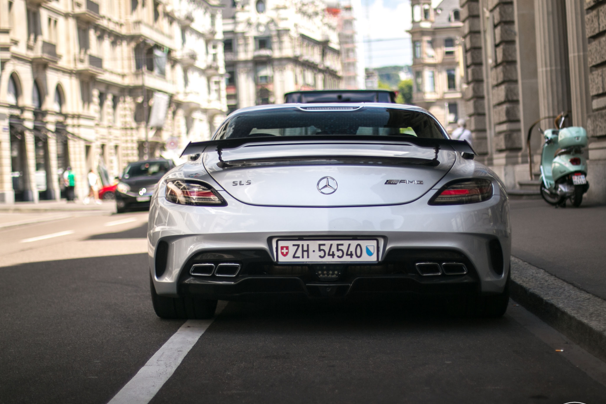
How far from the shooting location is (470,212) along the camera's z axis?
197 inches

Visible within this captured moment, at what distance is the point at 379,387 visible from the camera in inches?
159

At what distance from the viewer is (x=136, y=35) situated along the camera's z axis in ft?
194

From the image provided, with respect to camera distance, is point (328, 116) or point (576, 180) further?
point (576, 180)

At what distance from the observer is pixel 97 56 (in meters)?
52.7

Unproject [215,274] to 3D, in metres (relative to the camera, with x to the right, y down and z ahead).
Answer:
(-0.50, 0.41, 5.13)

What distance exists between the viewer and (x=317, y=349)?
4884 millimetres

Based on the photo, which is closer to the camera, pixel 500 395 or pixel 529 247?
pixel 500 395

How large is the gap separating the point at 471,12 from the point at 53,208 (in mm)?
17266

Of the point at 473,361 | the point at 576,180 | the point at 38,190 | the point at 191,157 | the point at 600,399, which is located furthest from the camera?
the point at 38,190

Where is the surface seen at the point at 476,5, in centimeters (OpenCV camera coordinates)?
(475, -540, 2431)

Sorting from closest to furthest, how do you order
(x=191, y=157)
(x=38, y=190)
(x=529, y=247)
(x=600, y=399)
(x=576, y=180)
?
1. (x=600, y=399)
2. (x=191, y=157)
3. (x=529, y=247)
4. (x=576, y=180)
5. (x=38, y=190)

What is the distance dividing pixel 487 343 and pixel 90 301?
3.44 metres

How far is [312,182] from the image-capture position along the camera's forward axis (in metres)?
4.98

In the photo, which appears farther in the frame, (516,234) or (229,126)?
(516,234)

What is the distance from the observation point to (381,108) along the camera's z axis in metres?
6.50

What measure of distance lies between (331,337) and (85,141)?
4663cm

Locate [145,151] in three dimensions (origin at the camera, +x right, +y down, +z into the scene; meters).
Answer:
(-10.57, -3.42, 60.38)

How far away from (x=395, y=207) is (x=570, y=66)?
1156cm

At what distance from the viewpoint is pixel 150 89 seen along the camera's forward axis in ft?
201

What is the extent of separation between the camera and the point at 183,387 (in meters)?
4.13

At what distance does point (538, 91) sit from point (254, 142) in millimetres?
15116

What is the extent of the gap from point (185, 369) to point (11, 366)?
3.20ft
